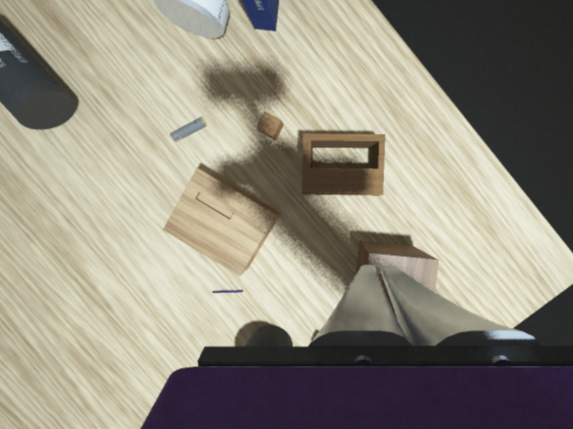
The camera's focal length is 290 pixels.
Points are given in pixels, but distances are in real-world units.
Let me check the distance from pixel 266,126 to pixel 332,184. roughly 4.7 inches
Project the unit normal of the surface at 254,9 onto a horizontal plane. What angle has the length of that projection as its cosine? roughly 0°
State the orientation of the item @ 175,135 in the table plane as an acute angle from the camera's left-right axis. roughly 26°
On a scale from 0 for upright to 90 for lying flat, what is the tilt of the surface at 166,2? roughly 0°
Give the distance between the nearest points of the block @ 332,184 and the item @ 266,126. roughly 1.5 inches
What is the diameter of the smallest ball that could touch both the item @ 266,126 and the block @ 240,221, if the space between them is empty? roughly 3.3 inches
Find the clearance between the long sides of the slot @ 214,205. roughly 0.4 inches
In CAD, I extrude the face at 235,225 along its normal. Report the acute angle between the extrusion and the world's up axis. roughly 0°
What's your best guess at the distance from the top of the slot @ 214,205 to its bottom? roughly 0.3 inches
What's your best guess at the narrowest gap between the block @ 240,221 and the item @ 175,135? roughly 2.2 inches
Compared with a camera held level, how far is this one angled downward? roughly 82°
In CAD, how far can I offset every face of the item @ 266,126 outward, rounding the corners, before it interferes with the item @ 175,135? roughly 3.0 inches
